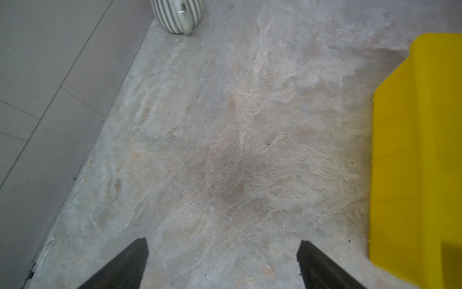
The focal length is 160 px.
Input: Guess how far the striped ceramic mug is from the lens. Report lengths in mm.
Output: 288 millimetres
